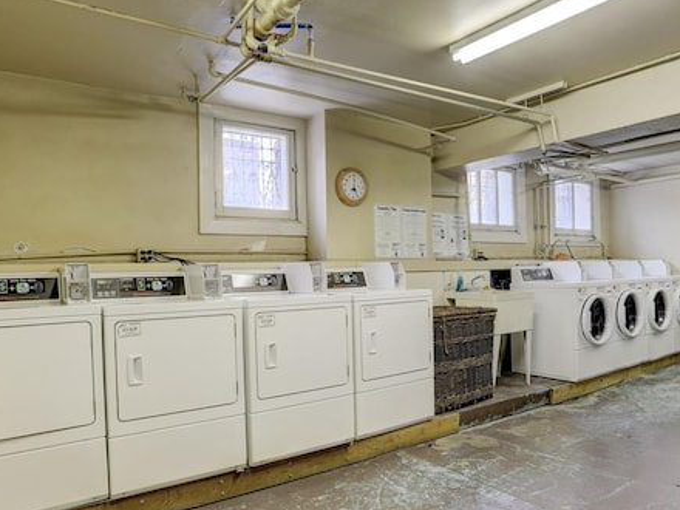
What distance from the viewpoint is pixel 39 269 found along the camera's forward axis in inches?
122

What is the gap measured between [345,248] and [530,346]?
6.65 feet

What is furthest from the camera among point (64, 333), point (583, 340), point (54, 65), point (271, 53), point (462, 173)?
point (462, 173)

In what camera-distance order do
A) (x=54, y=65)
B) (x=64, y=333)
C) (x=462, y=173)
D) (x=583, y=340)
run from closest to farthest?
(x=64, y=333), (x=54, y=65), (x=583, y=340), (x=462, y=173)

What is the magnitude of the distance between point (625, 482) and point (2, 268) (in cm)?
389

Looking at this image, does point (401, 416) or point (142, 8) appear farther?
point (401, 416)

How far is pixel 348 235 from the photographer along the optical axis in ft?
14.1

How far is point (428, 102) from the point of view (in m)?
4.07

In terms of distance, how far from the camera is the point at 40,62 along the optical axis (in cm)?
307

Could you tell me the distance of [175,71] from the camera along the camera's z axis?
3.32 metres

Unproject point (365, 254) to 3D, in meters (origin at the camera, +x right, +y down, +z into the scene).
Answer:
(0.23, 0.00, 4.38)

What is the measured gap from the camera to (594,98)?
3758mm

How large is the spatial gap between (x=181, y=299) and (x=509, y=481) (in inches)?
84.5

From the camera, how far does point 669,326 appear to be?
5.63 meters

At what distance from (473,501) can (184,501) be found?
1.49m

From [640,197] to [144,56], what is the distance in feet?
21.5

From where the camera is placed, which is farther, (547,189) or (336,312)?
(547,189)

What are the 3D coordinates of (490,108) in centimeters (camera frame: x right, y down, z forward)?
(125, -121, 416)

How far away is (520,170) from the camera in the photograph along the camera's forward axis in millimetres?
6110

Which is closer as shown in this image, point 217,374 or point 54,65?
point 217,374

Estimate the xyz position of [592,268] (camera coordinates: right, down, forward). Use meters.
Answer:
(3.14, 0.17, 6.14)

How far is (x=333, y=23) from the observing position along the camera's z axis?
278 cm

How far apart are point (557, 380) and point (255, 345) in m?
3.17
